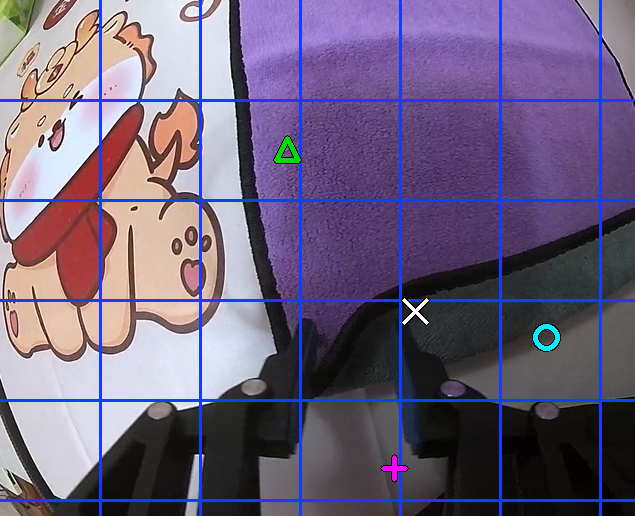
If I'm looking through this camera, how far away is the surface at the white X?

0.130 meters

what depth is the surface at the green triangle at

0.139 meters

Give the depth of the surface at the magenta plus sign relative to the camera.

0.135 meters

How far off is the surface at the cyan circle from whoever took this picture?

0.133 meters

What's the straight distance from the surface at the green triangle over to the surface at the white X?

0.093 meters

